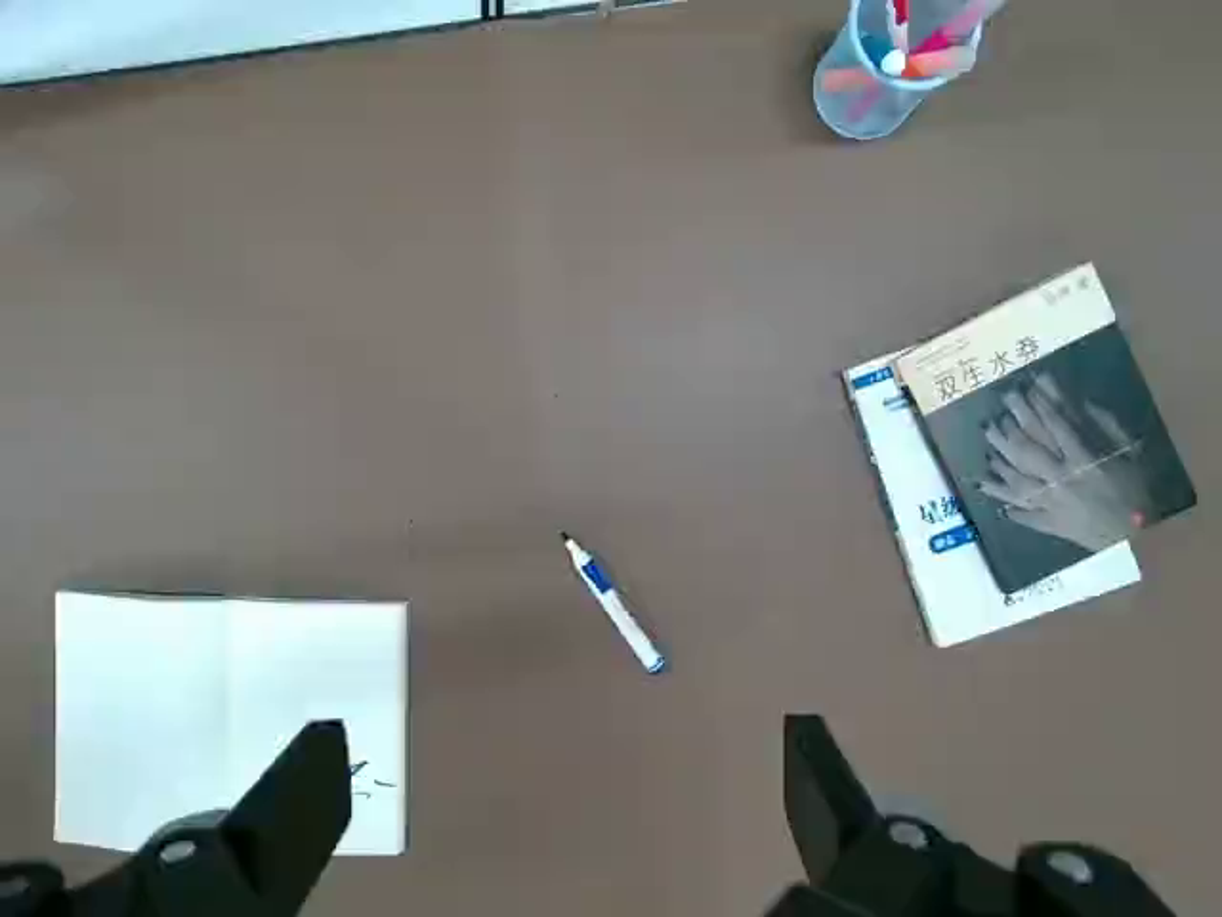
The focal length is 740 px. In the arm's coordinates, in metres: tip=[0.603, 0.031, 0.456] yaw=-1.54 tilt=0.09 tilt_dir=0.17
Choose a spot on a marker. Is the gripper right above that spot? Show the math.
Marker: at (596, 581)
Going straight down, the gripper lands at: (612, 514)
Gap right in the image ≈ -0.014 m
Gap up in the image ≈ -0.054 m
Image right, in the arm's axes = (cos(yaw), sin(yaw)) = (cos(-1.54), sin(-1.54)) = (0.031, -1.000)
Image up, in the arm's axes = (-sin(yaw), cos(yaw)) = (1.000, 0.031)
Move = gap right × image right + gap up × image up = -0.014 × (0.031, -1.000) + (-0.054) × (1.000, 0.031) = (-0.054, 0.012) m
Target = tip + move = (0.603, 0.031) + (-0.054, 0.012) = (0.549, 0.043) m
Length of the move = √((-0.054)² + 0.012²) = 0.055 m
Lined up (within 0.02 m)? 0.055 ≥ 0.02, so no
